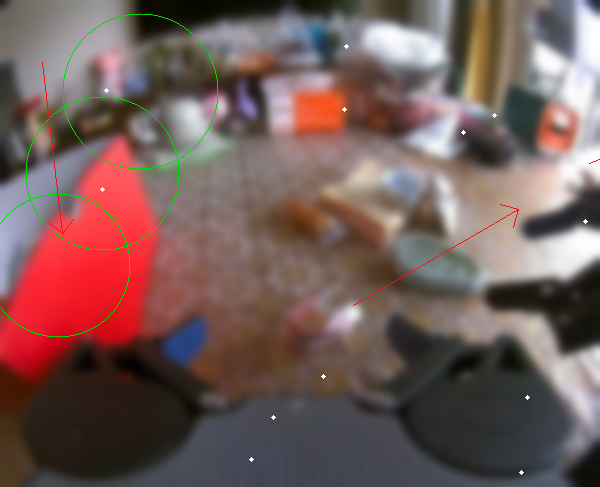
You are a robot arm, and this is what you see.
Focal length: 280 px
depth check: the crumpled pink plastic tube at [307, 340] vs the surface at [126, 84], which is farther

surface at [126, 84]

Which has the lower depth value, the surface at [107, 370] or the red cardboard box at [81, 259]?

surface at [107, 370]

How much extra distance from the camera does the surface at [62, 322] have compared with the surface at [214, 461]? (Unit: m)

0.054

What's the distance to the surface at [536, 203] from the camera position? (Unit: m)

0.294

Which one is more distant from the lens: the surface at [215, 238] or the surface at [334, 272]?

surface at [215, 238]

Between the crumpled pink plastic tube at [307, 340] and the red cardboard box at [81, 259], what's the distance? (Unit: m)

0.138

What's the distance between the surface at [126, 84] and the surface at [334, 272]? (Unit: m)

1.978

